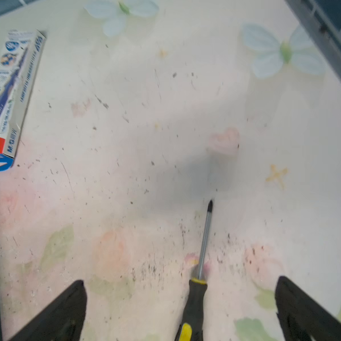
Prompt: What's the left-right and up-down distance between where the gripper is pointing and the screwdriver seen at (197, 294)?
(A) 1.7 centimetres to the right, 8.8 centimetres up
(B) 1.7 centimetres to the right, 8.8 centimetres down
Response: B

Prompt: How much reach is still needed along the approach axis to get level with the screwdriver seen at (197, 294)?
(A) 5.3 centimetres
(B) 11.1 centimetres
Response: A

